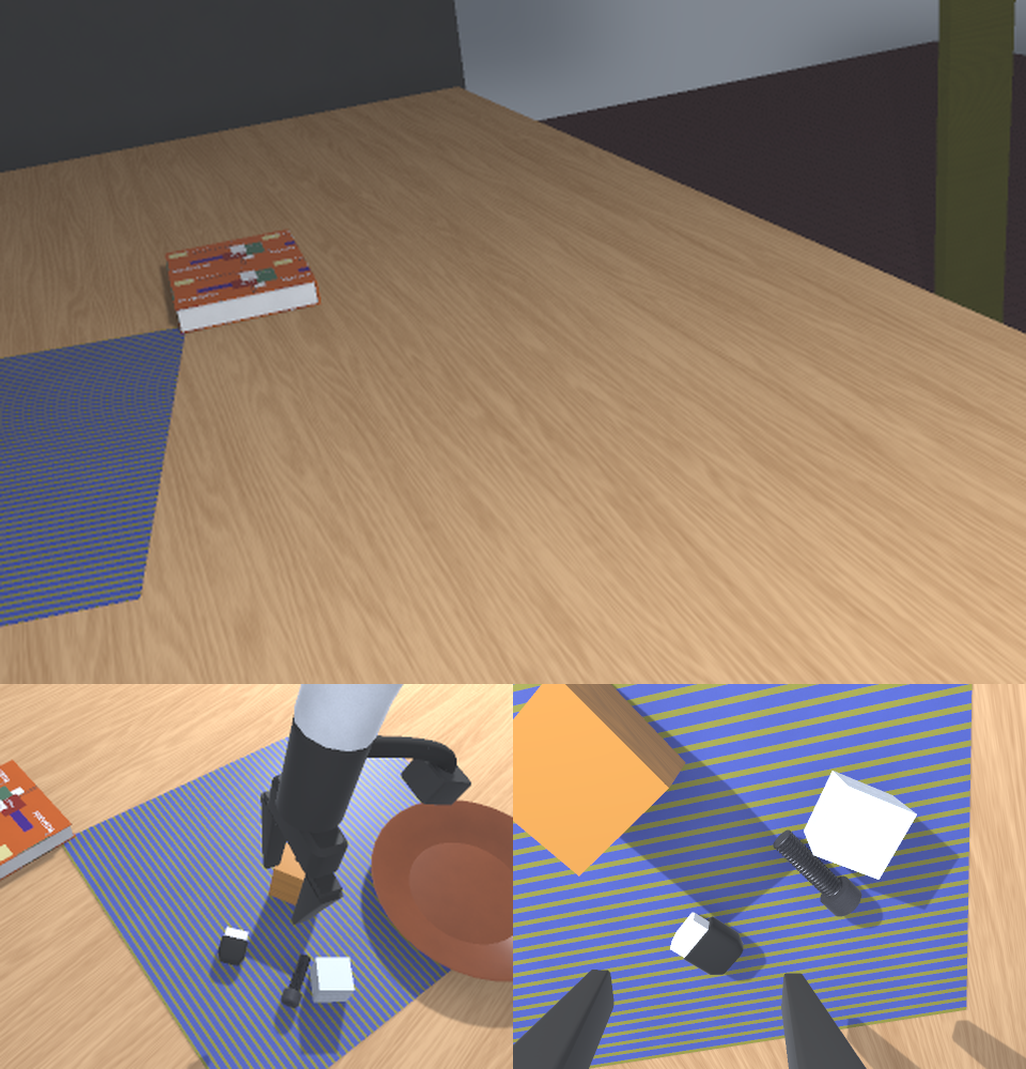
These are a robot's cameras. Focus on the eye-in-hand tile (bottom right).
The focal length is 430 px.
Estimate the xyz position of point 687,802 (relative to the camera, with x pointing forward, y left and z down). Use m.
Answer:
(0.210, 0.041, -0.037)

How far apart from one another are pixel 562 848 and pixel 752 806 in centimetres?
9.2

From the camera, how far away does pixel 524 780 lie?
0.492ft

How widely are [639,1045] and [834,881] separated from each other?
0.170 meters

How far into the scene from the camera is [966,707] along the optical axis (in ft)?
0.656

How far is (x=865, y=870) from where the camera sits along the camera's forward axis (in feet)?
0.640

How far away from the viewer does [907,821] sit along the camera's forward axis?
186 mm

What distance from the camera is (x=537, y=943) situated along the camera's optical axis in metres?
0.239

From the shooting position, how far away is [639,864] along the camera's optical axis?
22.2 centimetres

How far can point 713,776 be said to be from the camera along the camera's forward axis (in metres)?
0.206

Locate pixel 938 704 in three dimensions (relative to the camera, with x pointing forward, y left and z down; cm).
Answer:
(19.9, -7.6, -7.8)

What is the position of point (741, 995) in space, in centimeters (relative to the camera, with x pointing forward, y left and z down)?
(26.3, 1.7, 7.3)

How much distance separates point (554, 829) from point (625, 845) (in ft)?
0.195

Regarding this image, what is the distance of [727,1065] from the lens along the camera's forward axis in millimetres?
288

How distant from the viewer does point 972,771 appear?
0.214m
